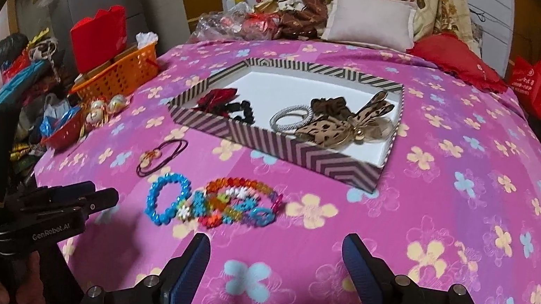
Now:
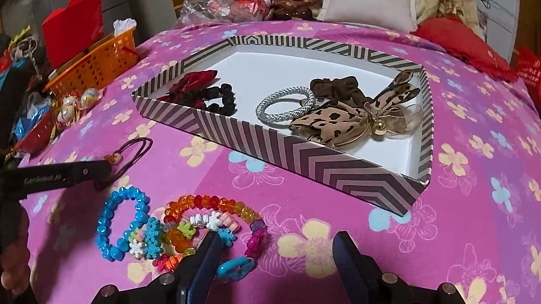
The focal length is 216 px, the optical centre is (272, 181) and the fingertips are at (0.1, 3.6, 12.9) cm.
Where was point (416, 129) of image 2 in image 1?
[389, 135]
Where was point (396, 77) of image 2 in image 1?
[374, 97]
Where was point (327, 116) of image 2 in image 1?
[320, 126]
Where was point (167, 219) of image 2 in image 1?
[208, 192]
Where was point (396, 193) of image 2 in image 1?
[364, 176]
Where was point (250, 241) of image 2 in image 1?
[268, 205]
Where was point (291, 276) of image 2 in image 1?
[293, 228]
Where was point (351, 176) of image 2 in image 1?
[334, 164]
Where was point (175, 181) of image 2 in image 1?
[211, 170]
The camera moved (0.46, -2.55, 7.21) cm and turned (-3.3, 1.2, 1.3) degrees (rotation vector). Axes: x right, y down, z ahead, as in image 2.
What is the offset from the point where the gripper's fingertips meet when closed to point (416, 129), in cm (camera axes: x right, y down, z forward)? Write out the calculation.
In image 1: (389, 135)
Lens distortion: too large to triangulate
Estimated depth: about 16.7 cm
Right of the camera: about 13.6 cm
Down from the camera: about -4.9 cm
Offset = (right, down, depth) - fingertips = (13.6, -4.9, 16.7) - (0.1, 3.6, 12.9) = (13.5, -8.5, 3.8) cm
Between the fingers? no
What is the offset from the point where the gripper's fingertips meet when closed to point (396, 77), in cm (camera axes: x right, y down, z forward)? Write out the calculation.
In image 1: (374, 97)
Lens distortion: too large to triangulate
Estimated depth: about 16.4 cm
Right of the camera: about 11.8 cm
Down from the camera: about -9.9 cm
Offset = (right, down, depth) - fingertips = (11.8, -9.9, 16.4) - (0.1, 3.6, 12.9) = (11.7, -13.5, 3.5) cm
Between the fingers? no
